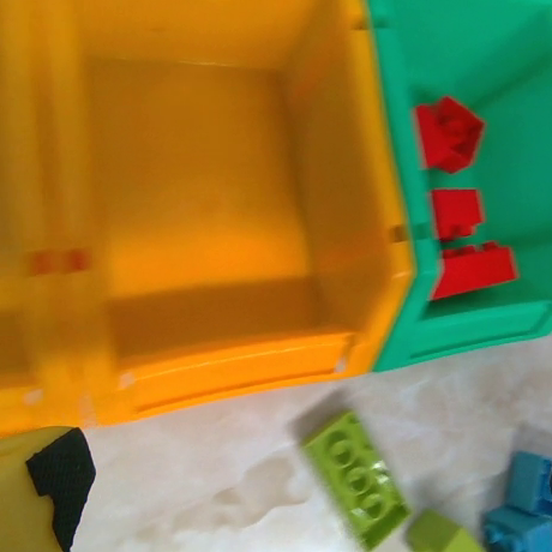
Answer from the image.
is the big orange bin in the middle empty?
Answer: yes, there's nothing in the big orange bin.
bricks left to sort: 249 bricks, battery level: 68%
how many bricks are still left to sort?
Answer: there are 249 bricks left to sort.
Which direction and how far sideways to align the fingertips with the green brick at pixel column 354, row 479? Reply in plain English.
Answer: 0.7 in to the right.
Which way to the orange bin at pixel column 228, row 364 from the tool tip, left or right? Reply in plain English.
Answer: Hmm, left.
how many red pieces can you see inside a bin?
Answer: three red pieces
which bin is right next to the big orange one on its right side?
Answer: the green bin is right next to it on the right.
